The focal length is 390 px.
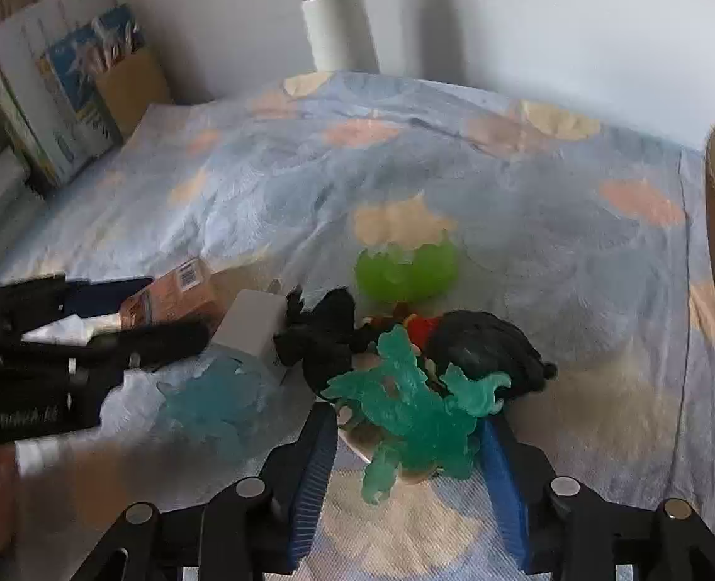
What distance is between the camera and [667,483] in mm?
89

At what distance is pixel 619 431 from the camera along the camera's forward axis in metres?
0.11

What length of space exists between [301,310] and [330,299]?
0.01m

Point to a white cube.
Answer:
(250,327)

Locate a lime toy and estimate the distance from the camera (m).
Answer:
(405, 270), 0.157 m

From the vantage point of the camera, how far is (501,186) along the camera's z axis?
0.677 feet

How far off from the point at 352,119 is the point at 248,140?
0.09m

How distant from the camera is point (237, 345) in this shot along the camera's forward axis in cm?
14.0

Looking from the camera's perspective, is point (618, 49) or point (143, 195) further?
point (143, 195)

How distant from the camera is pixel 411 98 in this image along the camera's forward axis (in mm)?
242

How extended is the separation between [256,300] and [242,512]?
0.10m

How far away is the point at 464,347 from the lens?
0.376 feet

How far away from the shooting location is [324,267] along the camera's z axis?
195 millimetres

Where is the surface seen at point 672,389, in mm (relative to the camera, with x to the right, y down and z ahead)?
(121, 37, 110)

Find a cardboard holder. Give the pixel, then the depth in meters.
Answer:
[133, 90], 0.424 meters

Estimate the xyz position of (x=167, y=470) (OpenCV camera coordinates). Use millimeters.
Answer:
(-83, 74, 139)

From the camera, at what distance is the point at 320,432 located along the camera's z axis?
3.82 inches

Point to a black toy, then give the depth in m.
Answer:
(480, 346), 0.113 m

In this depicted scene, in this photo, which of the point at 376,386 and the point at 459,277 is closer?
the point at 376,386

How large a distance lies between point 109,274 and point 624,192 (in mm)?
345

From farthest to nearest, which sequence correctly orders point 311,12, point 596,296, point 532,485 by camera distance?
point 311,12 → point 596,296 → point 532,485
